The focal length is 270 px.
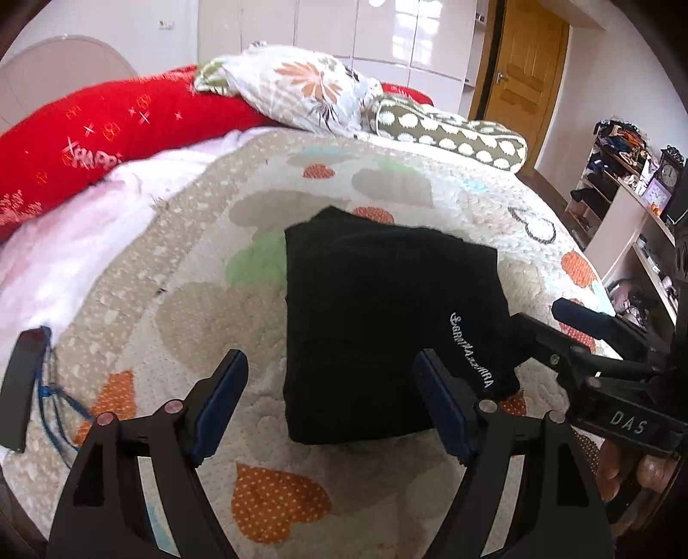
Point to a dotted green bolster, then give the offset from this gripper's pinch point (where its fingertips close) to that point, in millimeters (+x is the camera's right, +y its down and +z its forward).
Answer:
[452,133], offset (278, -374, 365)

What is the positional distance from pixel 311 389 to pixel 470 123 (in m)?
0.760

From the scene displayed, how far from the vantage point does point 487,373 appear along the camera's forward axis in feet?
0.466

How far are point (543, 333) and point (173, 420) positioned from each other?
6.19 inches

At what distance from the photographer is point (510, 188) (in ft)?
1.462

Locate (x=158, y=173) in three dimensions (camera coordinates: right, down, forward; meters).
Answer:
(-0.322, -0.202, 0.388)

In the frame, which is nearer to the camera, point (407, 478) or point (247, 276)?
point (407, 478)

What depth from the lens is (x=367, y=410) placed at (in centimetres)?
12.7

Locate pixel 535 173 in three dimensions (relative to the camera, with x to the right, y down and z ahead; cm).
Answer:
(228.6, -121.9, 213.5)

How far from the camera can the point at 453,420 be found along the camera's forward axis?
0.073m

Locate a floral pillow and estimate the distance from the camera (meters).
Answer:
(301, 90), 0.463 meters

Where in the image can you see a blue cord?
(49, 391)

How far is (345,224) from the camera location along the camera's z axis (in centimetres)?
23.5

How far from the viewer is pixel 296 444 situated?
144 mm

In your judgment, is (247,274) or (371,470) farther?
(247,274)

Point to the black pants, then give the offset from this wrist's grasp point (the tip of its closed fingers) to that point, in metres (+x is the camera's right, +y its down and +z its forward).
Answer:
(387, 318), offset (0.036, -0.011, 0.034)

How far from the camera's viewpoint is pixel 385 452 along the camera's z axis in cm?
14.2

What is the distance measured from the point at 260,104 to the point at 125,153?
1.030 feet

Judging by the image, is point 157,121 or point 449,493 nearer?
point 449,493

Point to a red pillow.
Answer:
(108,138)

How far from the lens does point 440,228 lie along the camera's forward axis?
1.023 ft

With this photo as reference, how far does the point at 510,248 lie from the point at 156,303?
0.416 meters
